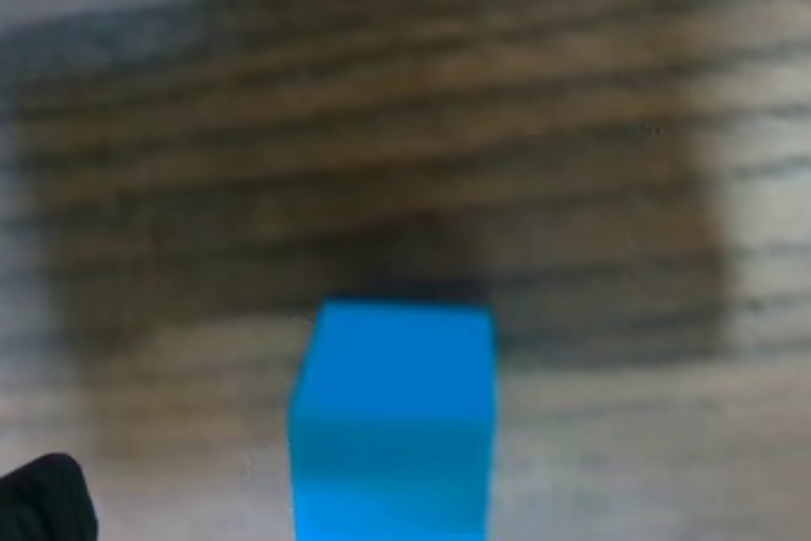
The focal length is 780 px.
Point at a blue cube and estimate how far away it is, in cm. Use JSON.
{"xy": [391, 409], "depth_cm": 9.8}
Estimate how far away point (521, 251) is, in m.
0.112
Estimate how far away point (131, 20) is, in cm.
9.7
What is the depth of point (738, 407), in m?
0.125
